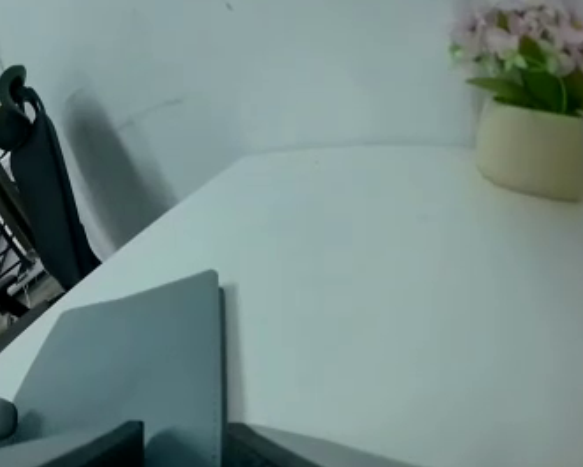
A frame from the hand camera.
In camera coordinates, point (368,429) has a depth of 10 centimetres.
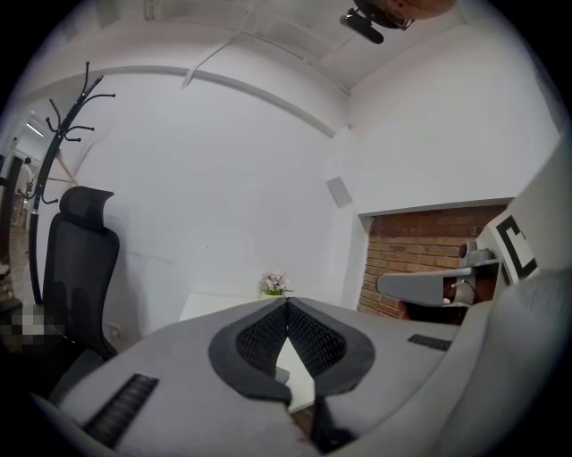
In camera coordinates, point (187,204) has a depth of 61 centimetres.
